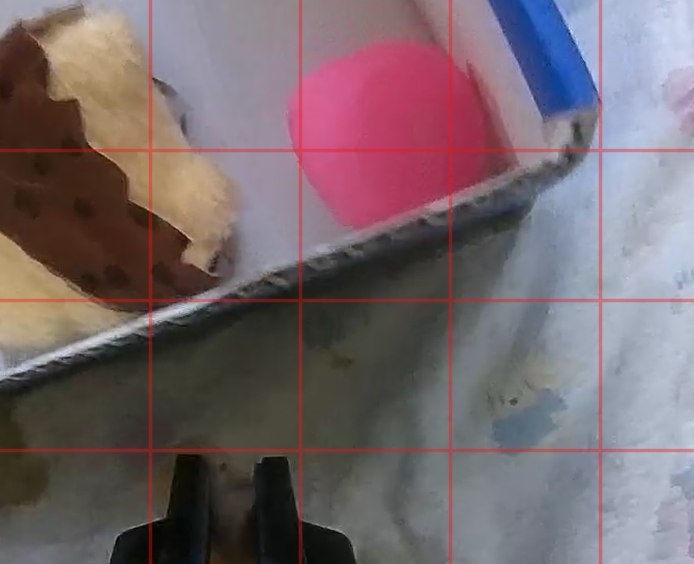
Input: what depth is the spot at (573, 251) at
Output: 15.7cm
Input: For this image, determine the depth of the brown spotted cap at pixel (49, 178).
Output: 14.1cm
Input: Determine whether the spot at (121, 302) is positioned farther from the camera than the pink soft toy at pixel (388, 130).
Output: Yes
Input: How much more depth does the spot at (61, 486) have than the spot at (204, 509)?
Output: 9.3cm
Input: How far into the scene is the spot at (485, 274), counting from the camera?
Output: 16.5cm
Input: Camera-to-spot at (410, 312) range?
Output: 16.9cm
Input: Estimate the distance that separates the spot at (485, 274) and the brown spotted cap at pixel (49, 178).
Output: 11.3cm
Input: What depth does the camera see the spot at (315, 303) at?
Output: 17.7cm
